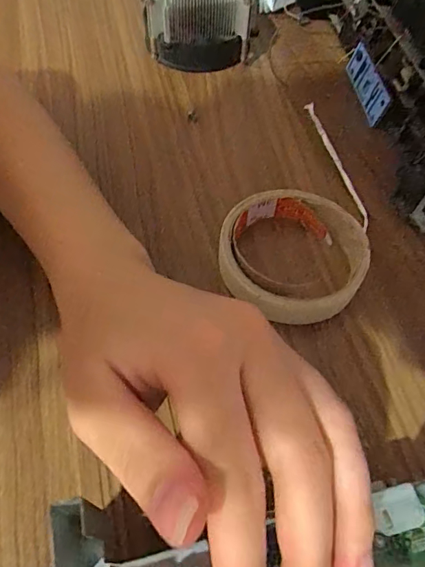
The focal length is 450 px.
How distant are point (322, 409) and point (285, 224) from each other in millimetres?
182

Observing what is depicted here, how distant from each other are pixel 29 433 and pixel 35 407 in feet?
0.042

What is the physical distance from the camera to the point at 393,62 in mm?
305

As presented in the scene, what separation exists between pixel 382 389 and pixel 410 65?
0.198 m

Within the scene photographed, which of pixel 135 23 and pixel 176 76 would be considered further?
pixel 135 23

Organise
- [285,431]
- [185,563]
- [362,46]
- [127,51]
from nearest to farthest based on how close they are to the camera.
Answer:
[285,431]
[185,563]
[362,46]
[127,51]

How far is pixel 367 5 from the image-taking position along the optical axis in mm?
320

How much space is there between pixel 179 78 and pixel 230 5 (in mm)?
68

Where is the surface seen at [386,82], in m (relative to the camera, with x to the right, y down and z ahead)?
(0.127, -0.147, 0.328)

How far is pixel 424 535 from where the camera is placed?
0.655ft

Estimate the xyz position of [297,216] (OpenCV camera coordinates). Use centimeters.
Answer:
(5.6, -4.4, 29.4)

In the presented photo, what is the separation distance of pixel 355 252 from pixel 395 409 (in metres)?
0.094

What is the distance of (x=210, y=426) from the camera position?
11.9cm

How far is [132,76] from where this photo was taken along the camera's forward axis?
1.269 ft

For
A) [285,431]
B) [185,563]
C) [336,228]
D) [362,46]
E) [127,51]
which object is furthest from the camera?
[127,51]

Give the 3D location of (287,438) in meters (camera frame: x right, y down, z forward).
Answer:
(0.020, 0.042, 0.122)

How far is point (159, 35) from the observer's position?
37.0 cm

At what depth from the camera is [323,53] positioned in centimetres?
41.1

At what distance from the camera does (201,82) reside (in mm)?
375

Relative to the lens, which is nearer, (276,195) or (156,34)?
(276,195)

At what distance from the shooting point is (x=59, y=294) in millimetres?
188

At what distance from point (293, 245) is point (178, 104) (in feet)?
0.515

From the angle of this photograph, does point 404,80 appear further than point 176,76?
No
